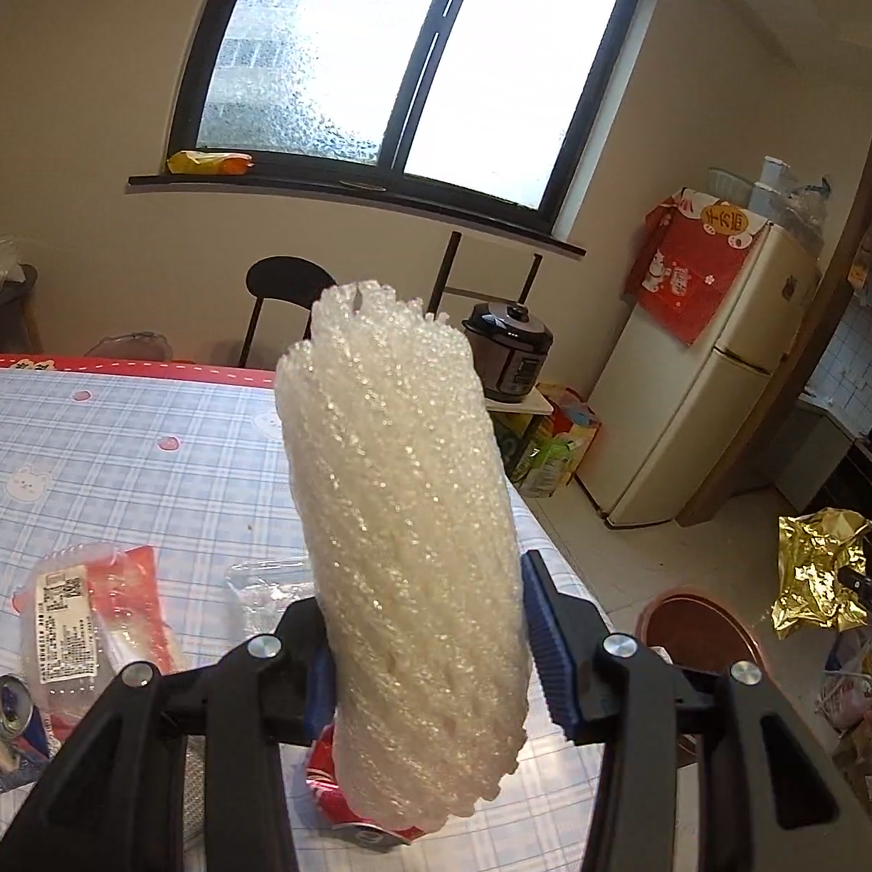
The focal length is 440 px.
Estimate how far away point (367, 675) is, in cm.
8.0
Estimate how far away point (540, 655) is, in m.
0.086
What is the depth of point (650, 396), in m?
1.504
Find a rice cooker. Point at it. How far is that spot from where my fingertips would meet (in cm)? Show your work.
Where the fingertips would meet: pixel (440, 571), depth ≈ 13.1 cm
Rice cooker: pixel (510, 342), depth ≈ 121.1 cm
Ahead = object depth - fingertip depth = 121.1 - 13.1 = 108.0 cm
Right of the fingertips ≈ 19.7 cm
Down from the fingertips ≈ -36.0 cm
Straight-line distance = sqrt(ahead^2 + right^2 + down^2) = sqrt(108.0^2 + 19.7^2 + (-36.0)^2) = 115.5 cm
